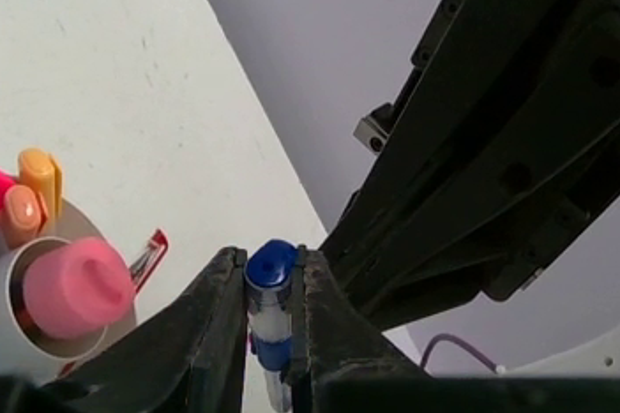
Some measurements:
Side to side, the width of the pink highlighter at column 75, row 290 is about 54mm.
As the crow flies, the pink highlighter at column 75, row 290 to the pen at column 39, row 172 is 75mm.
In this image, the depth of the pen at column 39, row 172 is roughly 350mm.
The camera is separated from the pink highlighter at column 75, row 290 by 307mm.
